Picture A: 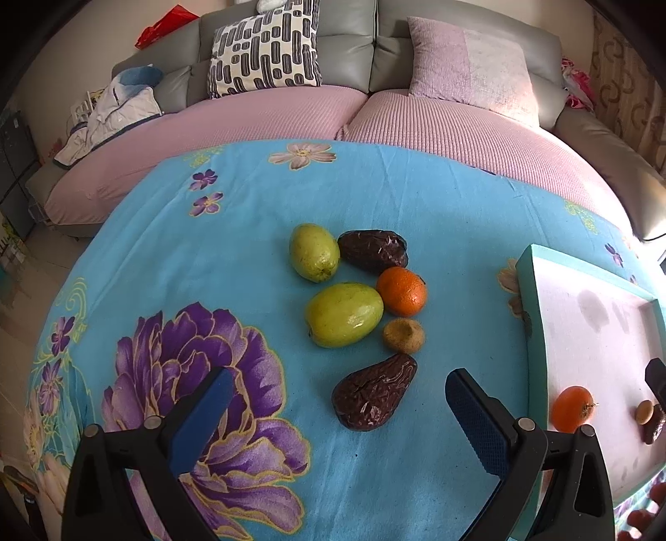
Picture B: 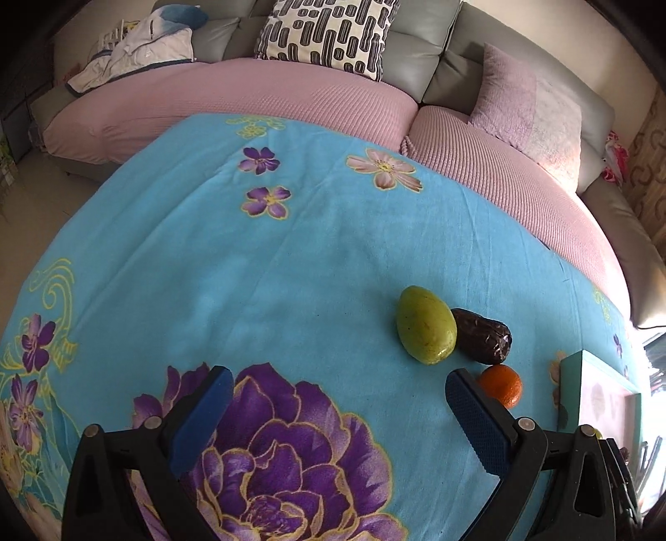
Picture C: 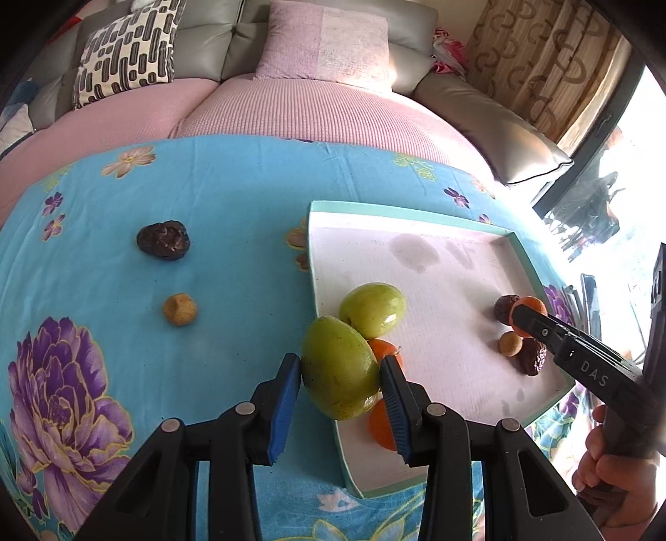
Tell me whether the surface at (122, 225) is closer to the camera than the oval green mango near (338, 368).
Nope.
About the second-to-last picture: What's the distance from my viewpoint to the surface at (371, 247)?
19.6 centimeters.
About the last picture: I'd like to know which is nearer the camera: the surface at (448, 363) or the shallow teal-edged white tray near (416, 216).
The surface at (448, 363).
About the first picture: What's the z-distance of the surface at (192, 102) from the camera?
73.3 centimeters.
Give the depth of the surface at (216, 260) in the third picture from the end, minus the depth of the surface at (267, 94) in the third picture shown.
-20.3 centimeters.
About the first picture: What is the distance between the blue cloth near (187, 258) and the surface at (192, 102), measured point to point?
106.2 centimeters.
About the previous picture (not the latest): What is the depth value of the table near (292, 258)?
17.5 centimeters.
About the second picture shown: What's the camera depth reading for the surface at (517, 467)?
4.4 centimeters.
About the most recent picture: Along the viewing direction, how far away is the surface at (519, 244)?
28.8 centimeters.
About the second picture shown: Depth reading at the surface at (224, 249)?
16.6 centimeters.
